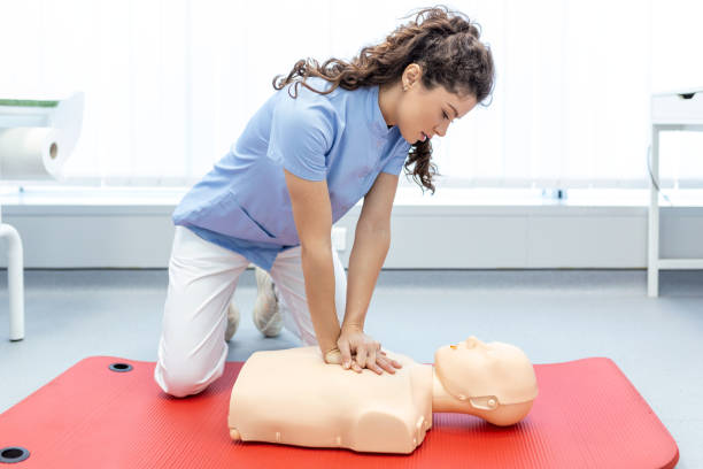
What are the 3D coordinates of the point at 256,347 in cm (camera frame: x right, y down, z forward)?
(-26, 32, 212)

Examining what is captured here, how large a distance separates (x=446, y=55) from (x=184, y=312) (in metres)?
0.82

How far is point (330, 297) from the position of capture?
1.47m

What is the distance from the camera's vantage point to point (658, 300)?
2.64 meters

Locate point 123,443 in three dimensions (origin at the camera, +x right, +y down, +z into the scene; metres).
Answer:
(-0.43, 0.39, 1.42)

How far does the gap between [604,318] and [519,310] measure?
0.27 meters

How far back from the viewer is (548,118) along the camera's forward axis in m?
2.74

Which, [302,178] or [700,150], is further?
[700,150]

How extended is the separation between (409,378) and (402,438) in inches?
5.0

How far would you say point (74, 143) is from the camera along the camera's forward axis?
218 centimetres

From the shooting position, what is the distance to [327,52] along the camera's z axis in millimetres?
2695

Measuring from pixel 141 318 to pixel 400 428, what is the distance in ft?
4.26

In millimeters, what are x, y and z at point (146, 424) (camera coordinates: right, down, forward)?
(-407, 377, 1507)

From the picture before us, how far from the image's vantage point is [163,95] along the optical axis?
2.72 m

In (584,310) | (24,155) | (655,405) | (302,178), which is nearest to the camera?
(302,178)

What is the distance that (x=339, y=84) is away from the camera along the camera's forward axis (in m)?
1.46

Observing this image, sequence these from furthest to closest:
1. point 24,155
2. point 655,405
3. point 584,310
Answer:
point 584,310 → point 24,155 → point 655,405

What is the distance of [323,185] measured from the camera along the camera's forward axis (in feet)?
4.62

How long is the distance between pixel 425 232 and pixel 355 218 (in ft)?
0.86

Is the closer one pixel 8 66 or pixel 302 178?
pixel 302 178

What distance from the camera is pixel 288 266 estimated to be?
1825 mm

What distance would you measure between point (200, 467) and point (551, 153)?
6.15ft

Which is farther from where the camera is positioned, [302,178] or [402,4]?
[402,4]
